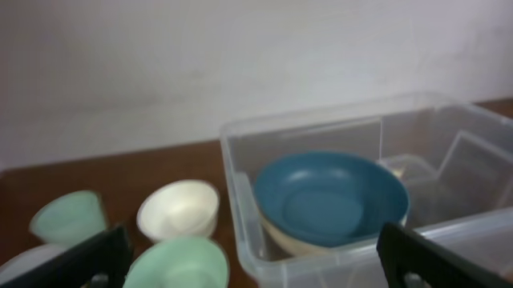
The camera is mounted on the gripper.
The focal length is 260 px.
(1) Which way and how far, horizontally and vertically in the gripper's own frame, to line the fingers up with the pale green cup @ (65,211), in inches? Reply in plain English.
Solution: It's 10.9 inches to the left and 7.0 inches down.
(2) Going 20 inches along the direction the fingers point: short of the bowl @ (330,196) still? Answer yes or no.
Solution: no
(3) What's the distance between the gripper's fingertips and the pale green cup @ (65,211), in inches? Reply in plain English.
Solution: Close to 15.6 inches.
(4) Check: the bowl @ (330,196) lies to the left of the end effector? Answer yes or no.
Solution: no
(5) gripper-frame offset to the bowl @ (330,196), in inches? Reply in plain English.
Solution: In the end effector's own frame, reaching the bowl @ (330,196) takes a move of 4.6 inches to the right, 7.2 inches down and 10.4 inches forward.
